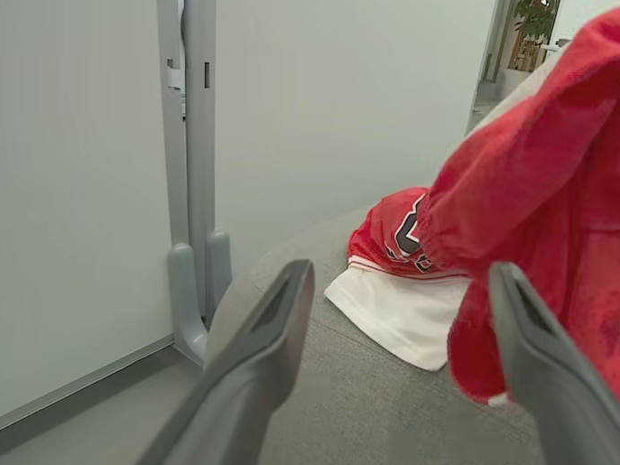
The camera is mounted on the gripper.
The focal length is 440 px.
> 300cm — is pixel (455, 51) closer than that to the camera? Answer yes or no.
yes
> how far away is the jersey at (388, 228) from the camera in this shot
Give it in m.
About 0.407m.
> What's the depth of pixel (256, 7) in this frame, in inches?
Its depth is about 25.3in.
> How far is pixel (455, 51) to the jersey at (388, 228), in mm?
My estimate is 890mm.
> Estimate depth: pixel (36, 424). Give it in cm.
59.4cm.
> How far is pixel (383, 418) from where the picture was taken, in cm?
32.6cm.
